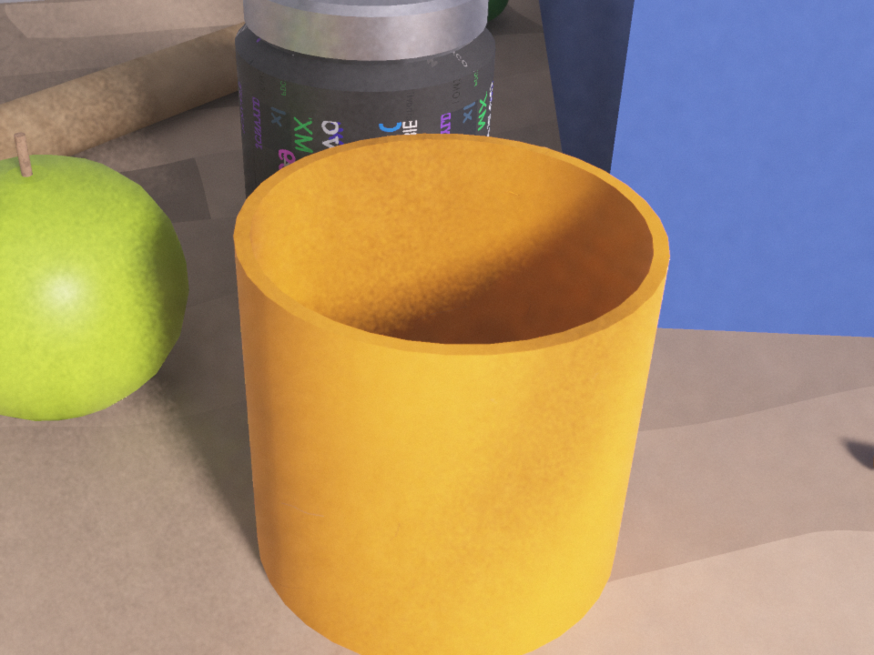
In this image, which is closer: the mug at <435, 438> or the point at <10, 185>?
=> The mug at <435, 438>.
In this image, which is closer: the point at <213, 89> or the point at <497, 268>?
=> The point at <497, 268>.
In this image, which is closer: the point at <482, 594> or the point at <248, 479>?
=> The point at <482, 594>.
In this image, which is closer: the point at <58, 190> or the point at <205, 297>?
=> The point at <58, 190>.
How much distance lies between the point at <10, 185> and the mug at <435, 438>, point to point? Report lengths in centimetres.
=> 12.9 cm.
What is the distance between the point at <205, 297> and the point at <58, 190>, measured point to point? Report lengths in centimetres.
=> 8.1 cm.
